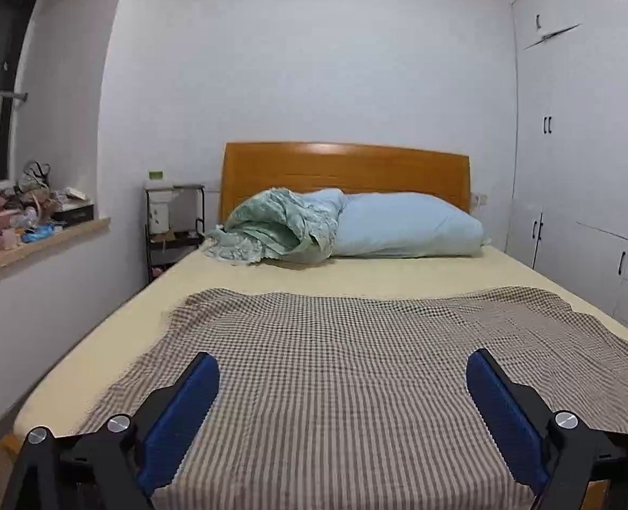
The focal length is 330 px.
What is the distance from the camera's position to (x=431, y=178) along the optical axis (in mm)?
2163

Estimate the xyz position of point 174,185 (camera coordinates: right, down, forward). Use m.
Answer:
(-0.929, -0.463, 2.025)

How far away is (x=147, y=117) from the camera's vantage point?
1.95 metres

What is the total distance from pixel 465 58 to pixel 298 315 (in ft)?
7.58

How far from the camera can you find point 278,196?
1436 mm

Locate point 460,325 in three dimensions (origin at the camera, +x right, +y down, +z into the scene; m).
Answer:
(0.427, 0.208, 0.884)

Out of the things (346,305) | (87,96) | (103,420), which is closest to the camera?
(103,420)

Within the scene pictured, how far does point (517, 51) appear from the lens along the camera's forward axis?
1927 mm

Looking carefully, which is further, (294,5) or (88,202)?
(294,5)

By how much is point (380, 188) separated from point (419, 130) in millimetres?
536

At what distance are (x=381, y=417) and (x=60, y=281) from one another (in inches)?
61.01

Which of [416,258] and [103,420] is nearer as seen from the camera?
[103,420]

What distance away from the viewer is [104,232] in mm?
1630

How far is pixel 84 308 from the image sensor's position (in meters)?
1.44

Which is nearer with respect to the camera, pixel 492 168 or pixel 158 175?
pixel 158 175

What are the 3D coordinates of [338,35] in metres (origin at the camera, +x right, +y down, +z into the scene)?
(0.138, -1.578, 1.984)

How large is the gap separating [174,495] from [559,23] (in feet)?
9.14

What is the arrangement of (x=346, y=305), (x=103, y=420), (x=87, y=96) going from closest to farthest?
1. (x=103, y=420)
2. (x=346, y=305)
3. (x=87, y=96)

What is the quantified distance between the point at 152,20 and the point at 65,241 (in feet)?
5.33

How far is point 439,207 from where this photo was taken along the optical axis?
5.574ft

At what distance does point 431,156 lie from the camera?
2.15 metres

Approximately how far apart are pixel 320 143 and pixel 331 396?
1.88 meters

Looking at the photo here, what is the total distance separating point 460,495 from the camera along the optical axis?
1.134ft
